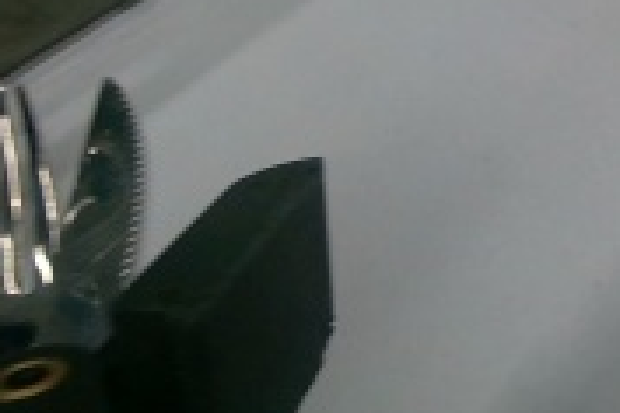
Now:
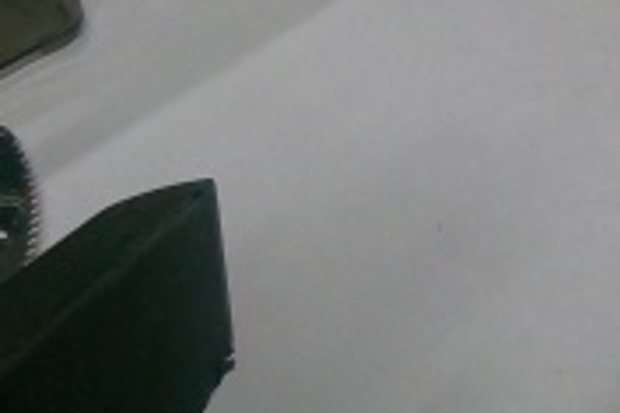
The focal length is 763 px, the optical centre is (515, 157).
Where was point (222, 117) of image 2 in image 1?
[284, 63]
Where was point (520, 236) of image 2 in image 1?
[560, 164]
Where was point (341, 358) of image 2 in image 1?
[404, 276]
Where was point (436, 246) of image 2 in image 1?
[484, 175]
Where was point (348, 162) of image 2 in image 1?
[401, 101]
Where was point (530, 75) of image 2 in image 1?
[567, 13]
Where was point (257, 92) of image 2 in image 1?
[314, 39]
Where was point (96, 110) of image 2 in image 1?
[172, 61]
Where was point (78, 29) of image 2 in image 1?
out of view
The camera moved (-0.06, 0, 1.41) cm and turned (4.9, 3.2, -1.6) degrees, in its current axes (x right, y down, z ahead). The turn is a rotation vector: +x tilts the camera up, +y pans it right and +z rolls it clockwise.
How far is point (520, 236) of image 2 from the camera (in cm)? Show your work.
Same point in image 1: (560, 164)
Lens distortion: small
Corrected for the turn = (560, 164) rotated by (-4.9, -3.2, 1.6) degrees = (516, 230)
Disparity in y = 230 - 236 = -6 px, too small to triangulate
Estimated depth ~ 16.4 cm
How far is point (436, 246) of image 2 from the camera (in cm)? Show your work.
Same point in image 1: (484, 175)
Lens distortion: small
Corrected for the turn = (484, 175) rotated by (-4.9, -3.2, 1.6) degrees = (439, 239)
Disparity in y = 239 - 246 = -7 px, too small to triangulate
Estimated depth ~ 15.9 cm
